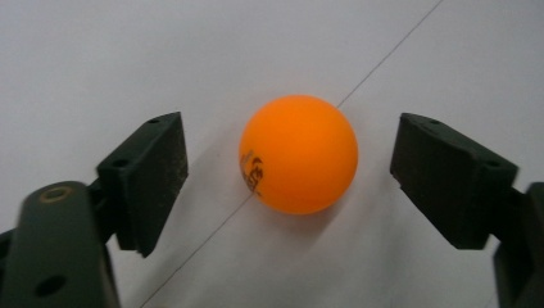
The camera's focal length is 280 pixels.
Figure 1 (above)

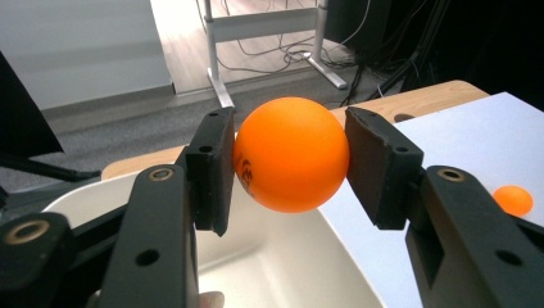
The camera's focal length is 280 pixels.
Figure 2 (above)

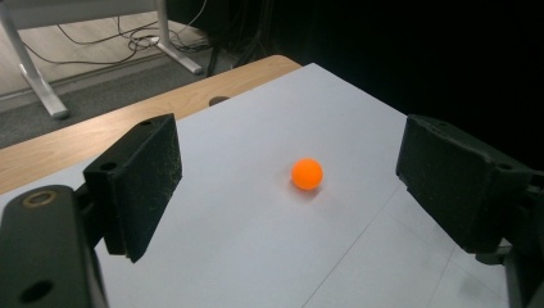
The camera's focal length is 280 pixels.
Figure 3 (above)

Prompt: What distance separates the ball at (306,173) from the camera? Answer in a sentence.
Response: I'd say 34.3 cm.

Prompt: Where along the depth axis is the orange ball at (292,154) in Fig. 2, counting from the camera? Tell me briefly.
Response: Roughly 9.8 cm from the viewpoint.

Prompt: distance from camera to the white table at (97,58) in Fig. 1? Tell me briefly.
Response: About 12.4 cm from the camera.

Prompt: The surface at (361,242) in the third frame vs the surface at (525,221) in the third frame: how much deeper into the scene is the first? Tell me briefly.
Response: Around 26.0 cm, I think.

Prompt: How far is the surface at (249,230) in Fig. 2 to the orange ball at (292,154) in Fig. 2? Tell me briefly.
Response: About 22.6 cm, straight-line.

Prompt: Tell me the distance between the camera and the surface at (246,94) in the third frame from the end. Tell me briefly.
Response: Roughly 12.2 cm.

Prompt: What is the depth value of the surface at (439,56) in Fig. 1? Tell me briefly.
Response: About 13.4 cm from the camera.

